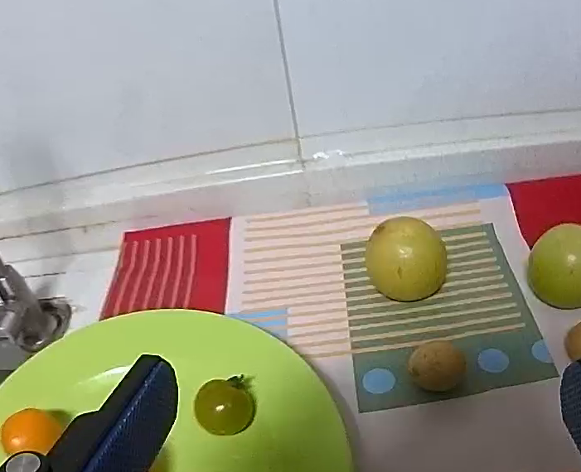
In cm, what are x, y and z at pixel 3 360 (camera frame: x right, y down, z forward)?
(-22.4, 9.5, 34.1)

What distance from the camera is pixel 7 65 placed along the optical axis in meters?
0.327

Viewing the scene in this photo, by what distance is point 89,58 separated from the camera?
32.7 cm

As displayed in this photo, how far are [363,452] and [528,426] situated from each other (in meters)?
0.081

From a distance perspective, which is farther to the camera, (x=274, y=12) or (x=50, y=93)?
(x=50, y=93)

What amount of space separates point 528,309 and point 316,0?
0.766 feet

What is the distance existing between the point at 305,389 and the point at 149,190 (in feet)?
0.689

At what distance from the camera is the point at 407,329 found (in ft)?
0.920

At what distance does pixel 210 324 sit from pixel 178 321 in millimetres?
21

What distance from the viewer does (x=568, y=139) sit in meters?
0.340

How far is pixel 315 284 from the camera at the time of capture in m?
0.325

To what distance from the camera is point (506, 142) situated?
0.349 m

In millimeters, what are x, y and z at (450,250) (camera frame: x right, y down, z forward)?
(105, 10, 325)

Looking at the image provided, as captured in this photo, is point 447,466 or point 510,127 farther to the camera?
point 510,127

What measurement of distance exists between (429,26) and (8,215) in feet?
1.212

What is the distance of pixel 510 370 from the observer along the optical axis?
243 millimetres

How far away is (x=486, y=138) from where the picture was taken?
35.5cm

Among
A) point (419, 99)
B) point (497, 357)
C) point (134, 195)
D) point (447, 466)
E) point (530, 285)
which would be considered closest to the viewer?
point (447, 466)

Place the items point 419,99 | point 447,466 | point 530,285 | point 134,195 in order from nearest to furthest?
point 447,466 → point 530,285 → point 419,99 → point 134,195

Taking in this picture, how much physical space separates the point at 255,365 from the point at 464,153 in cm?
21.2

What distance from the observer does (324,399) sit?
0.231 meters

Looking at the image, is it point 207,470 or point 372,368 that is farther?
point 372,368

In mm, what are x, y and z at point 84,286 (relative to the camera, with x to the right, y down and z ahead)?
(-161, 39, 372)
